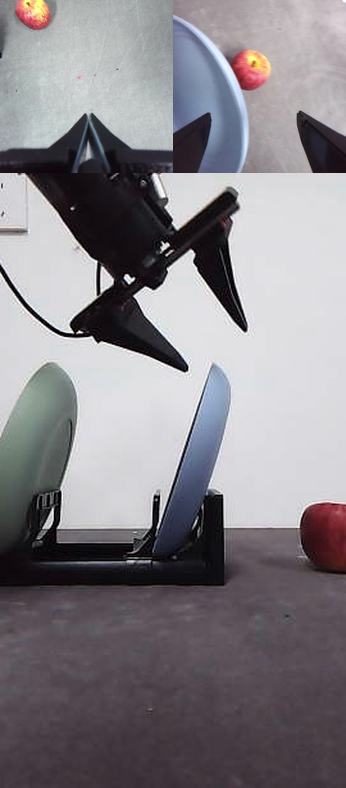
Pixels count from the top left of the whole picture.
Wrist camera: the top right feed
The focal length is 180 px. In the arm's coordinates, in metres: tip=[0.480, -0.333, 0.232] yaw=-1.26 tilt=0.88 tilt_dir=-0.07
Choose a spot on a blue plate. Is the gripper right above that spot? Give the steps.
Blue plate: at (183, 88)
Spot straight below the gripper: (237, 126)
Error right in the image: about -0.047 m
Error up in the image: about 0.056 m
Image right, in the arm's axes = (cos(yaw), sin(yaw)) = (cos(-1.26), sin(-1.26)) = (0.306, -0.952)
Image up, in the arm's axes = (-sin(yaw), cos(yaw)) = (0.952, 0.306)
Move = error right * image right + error up * image up = -0.047 * (0.306, -0.952) + 0.056 * (0.952, 0.306) = (0.039, 0.062) m
Target = tip + move = (0.480, -0.333) + (0.039, 0.062) = (0.519, -0.271) m
Length of the move = sqrt(0.039^2 + 0.062^2) = 0.073 m
Lined up (within 0.02 m)? 0.073 >= 0.02, so no
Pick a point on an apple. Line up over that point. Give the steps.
Apple: at (251, 69)
Spot straight below the gripper: (237, 126)
Error right in the image: about 0.061 m
Error up in the image: about 0.127 m
Image right, in the arm's axes = (cos(yaw), sin(yaw)) = (cos(-1.26), sin(-1.26)) = (0.306, -0.952)
Image up, in the arm's axes = (-sin(yaw), cos(yaw)) = (0.952, 0.306)
Move = error right * image right + error up * image up = 0.061 * (0.306, -0.952) + 0.127 * (0.952, 0.306) = (0.140, -0.019) m
Target = tip + move = (0.480, -0.333) + (0.140, -0.019) = (0.620, -0.352) m
Length of the move = sqrt(0.140^2 + (-0.019)^2) = 0.141 m
Lined up before the move (within 0.02 m)? 0.141 >= 0.02, so no
